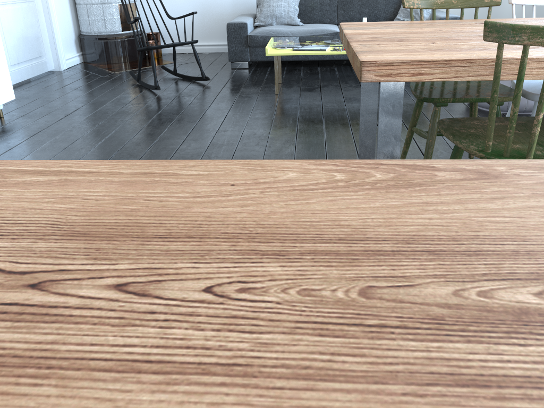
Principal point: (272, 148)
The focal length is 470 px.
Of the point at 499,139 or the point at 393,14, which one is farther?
the point at 393,14

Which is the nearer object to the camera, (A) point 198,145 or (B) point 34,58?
(A) point 198,145

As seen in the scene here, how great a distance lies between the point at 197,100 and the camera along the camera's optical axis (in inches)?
149

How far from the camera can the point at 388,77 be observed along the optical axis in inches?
51.7

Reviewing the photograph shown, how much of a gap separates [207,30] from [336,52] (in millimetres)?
2799

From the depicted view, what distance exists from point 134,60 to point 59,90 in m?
1.50

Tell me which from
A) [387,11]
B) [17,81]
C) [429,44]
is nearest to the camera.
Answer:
[429,44]

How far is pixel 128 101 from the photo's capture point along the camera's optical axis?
3.83 metres

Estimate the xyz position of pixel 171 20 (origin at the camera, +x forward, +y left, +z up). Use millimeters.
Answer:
(5986, 1281, 1635)

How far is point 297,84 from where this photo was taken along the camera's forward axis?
420 centimetres

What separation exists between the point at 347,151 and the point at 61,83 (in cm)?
322

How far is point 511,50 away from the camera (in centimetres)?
138

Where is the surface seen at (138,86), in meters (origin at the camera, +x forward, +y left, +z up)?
(4.36, 1.24, 0.58)

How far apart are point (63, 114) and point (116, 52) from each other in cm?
218

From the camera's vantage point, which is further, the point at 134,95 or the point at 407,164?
the point at 134,95

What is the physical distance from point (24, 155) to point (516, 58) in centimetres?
258

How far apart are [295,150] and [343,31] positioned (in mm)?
879

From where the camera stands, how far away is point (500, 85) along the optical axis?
2112mm

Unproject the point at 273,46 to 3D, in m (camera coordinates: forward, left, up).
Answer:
(9.78, -0.03, 2.13)

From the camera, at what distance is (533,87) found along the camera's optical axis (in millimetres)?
2073

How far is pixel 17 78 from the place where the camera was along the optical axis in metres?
4.55

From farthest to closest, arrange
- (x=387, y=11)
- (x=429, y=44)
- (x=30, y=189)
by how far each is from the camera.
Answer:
(x=387, y=11), (x=429, y=44), (x=30, y=189)

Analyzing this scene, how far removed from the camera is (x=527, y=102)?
10.2ft
